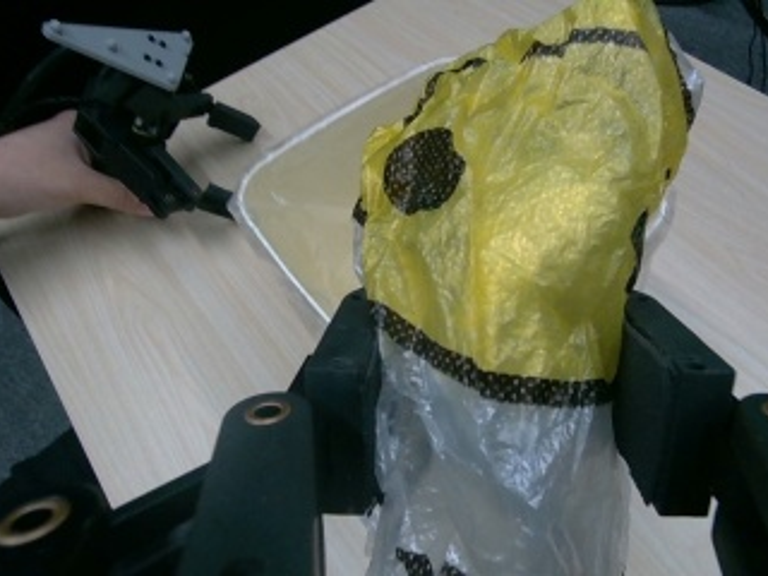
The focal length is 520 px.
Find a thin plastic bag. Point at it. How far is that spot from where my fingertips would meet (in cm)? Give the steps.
Where the fingertips would meet: at (489, 318), depth ≈ 11.2 cm
Thin plastic bag: at (517, 174), depth ≈ 8.0 cm
Forward = object depth - fingertip depth = 8.0 - 11.2 = -3.2 cm
Right of the fingertips ≈ 0.2 cm
Down from the fingertips ≈ -2.4 cm
Straight-line distance = sqrt(forward^2 + right^2 + down^2) = sqrt((-3.2)^2 + 0.2^2 + (-2.4)^2) = 4.0 cm
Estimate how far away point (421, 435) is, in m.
0.080
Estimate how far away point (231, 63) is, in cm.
68.1
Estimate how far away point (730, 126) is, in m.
0.449
